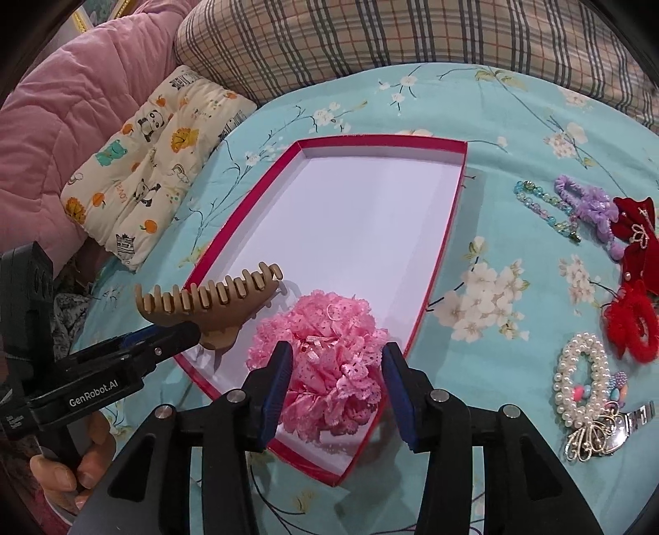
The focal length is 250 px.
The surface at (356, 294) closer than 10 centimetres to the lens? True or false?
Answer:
False
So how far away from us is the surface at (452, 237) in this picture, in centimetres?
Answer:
17.9 centimetres
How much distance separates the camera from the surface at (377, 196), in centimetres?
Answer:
22.7 centimetres
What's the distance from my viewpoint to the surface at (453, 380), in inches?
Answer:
5.2 inches
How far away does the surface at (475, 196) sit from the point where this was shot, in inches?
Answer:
7.5 inches
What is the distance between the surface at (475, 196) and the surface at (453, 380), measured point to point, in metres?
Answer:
0.155 metres
